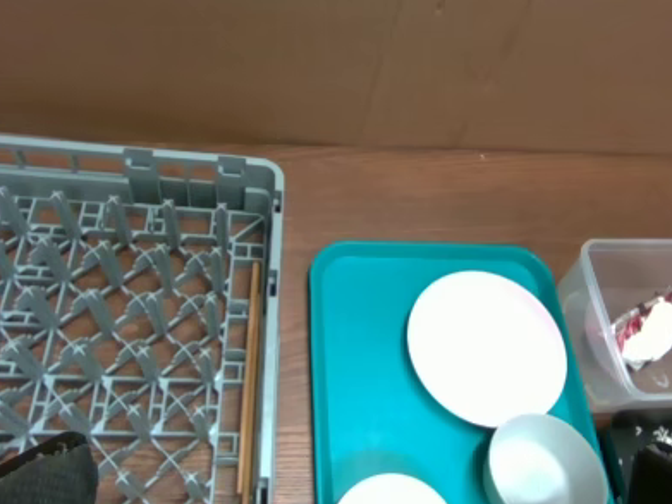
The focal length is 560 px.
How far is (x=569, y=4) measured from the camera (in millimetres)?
592

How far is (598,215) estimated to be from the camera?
0.767 meters

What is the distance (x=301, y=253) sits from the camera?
0.666m

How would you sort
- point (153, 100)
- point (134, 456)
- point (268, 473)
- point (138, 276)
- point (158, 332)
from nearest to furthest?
point (268, 473) < point (134, 456) < point (158, 332) < point (138, 276) < point (153, 100)

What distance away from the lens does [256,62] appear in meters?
0.628

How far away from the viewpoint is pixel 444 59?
0.646 metres

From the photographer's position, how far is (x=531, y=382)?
1.992ft

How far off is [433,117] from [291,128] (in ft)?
0.610

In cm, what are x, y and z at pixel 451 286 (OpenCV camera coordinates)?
(13.4, 4.0, 64.3)

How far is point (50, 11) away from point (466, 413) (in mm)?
575

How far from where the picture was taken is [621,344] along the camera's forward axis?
0.639m

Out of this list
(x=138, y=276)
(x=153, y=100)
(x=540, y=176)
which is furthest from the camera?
(x=540, y=176)

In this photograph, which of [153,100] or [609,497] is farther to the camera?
[153,100]

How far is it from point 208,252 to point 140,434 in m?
0.211

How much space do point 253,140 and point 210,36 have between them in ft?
0.543

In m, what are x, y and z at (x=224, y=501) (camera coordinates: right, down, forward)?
(-0.101, 0.225, 0.503)

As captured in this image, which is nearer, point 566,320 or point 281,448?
point 281,448

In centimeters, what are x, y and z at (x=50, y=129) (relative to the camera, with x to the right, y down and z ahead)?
(-34.4, -14.7, 69.3)

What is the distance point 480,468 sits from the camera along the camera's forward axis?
558 mm

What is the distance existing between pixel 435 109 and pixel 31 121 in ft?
1.604

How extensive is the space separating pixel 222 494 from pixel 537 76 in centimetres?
58.7

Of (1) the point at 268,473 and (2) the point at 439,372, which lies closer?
(1) the point at 268,473

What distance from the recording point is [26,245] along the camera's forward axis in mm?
605
